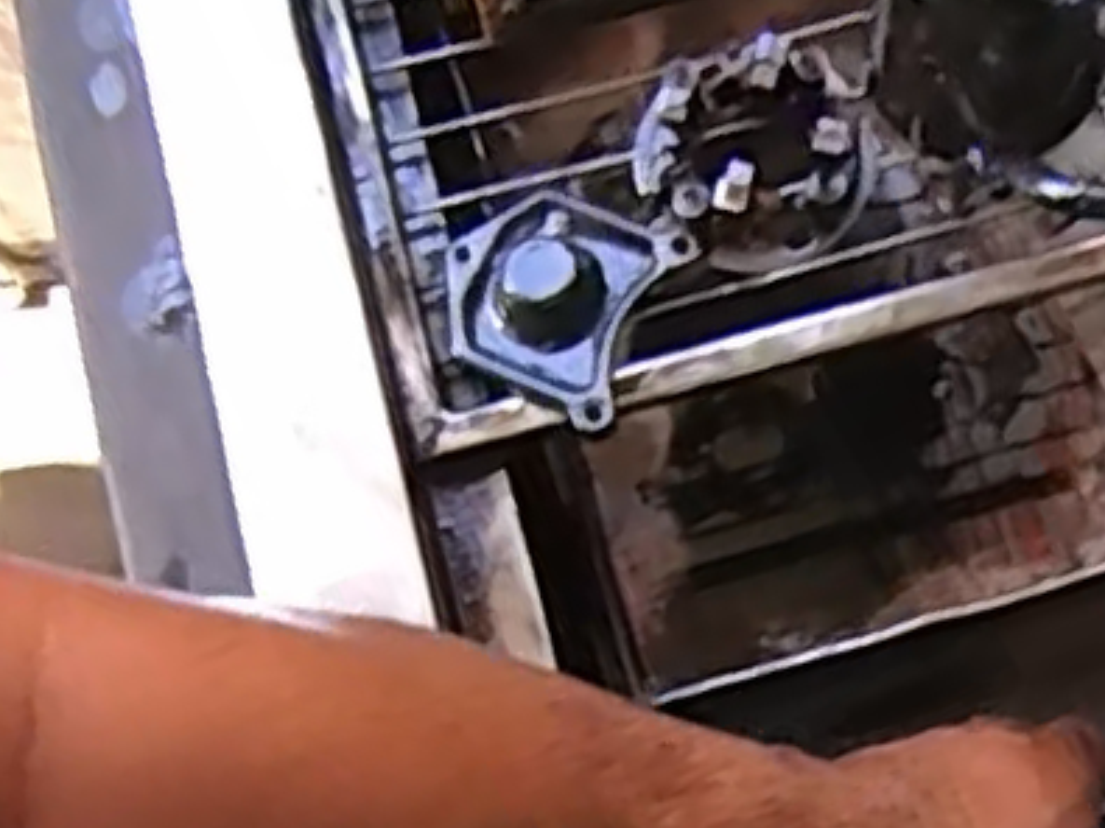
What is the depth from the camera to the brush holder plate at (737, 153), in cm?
50.3
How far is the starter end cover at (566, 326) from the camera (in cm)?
50.3
